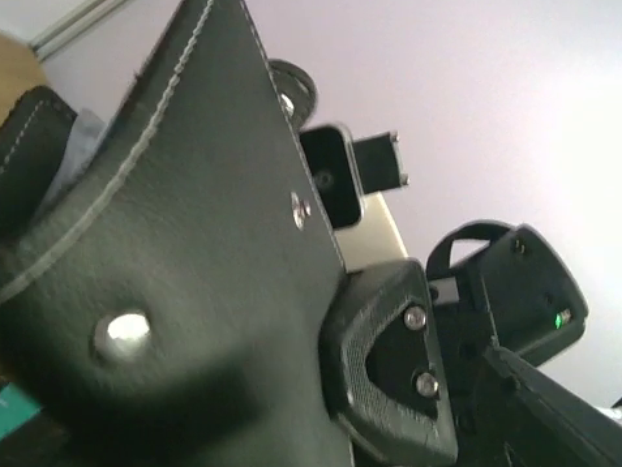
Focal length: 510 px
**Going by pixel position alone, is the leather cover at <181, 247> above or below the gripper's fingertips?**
above

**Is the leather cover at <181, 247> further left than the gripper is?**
yep

